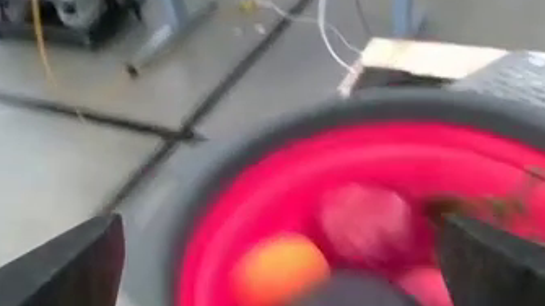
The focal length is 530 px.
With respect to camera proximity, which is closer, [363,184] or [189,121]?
[363,184]

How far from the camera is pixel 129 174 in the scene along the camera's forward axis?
78.45 inches

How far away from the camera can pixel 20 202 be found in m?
1.946

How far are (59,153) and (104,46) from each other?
897 millimetres

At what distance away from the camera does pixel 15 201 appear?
1958 millimetres

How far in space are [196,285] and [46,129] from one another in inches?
91.33

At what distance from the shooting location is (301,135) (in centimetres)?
26.3

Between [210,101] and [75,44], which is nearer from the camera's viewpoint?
[210,101]

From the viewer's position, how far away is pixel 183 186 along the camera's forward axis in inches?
9.24

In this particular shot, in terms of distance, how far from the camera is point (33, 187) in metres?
2.005

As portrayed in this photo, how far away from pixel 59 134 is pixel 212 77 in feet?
2.419

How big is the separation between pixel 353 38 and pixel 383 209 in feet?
7.879

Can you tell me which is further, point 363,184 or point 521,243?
point 363,184

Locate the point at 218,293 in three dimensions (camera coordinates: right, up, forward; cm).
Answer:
(-2.2, -5.8, 21.6)

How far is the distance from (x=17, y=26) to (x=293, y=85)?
5.787 feet

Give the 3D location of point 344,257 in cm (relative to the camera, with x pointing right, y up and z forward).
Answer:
(3.2, -4.8, 24.5)

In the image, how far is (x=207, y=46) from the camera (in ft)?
8.803

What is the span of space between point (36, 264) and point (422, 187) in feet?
0.704

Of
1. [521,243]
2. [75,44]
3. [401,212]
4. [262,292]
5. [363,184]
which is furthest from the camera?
[75,44]

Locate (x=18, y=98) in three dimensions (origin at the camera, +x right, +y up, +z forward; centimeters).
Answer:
(-126.8, 27.2, 254.0)

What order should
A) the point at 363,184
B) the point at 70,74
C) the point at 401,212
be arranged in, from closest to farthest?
1. the point at 401,212
2. the point at 363,184
3. the point at 70,74

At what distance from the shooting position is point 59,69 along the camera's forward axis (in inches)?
106.78

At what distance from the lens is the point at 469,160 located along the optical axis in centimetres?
26.1
